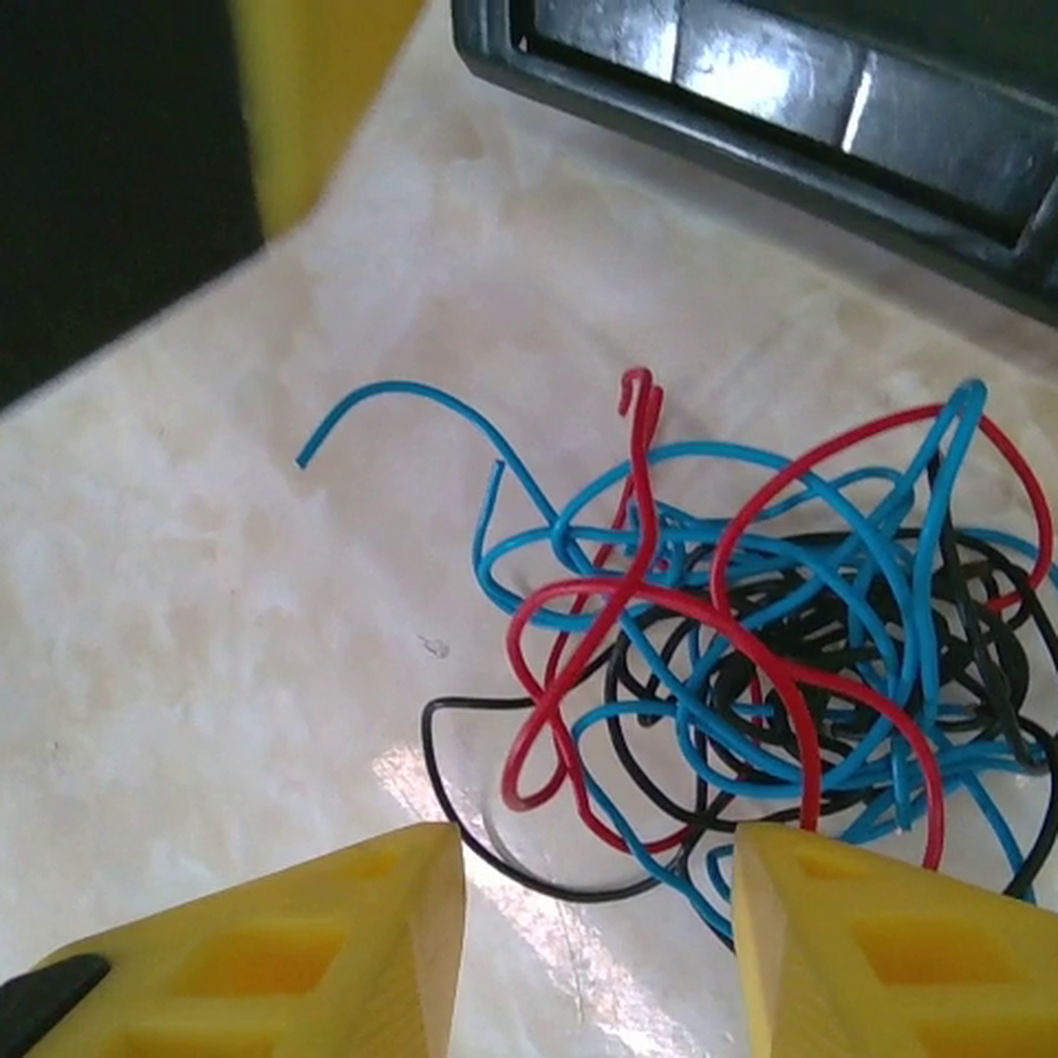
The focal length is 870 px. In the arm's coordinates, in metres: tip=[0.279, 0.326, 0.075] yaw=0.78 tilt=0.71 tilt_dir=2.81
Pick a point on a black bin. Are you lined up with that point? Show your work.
Black bin: at (836, 111)
Going straight down, the gripper lands at: (722, 799)
Offset right in the image ≈ 0.028 m
Offset up in the image ≈ 0.101 m
Image right, in the arm's axes = (cos(yaw), sin(yaw)) = (cos(0.78), sin(0.78)) = (0.711, 0.703)
Image up, in the arm's axes = (-sin(yaw), cos(yaw)) = (-0.703, 0.711)
Move = offset right × image right + offset up × image up = 0.028 × (0.711, 0.703) + 0.101 × (-0.703, 0.711) = (-0.051, 0.091) m
New position = tip + move = (0.279, 0.326) + (-0.051, 0.091) = (0.228, 0.417) m
Length of the move = √((-0.051)² + 0.091²) = 0.104 m
Lined up (within 0.02 m)? 0.104 ≥ 0.02, so no
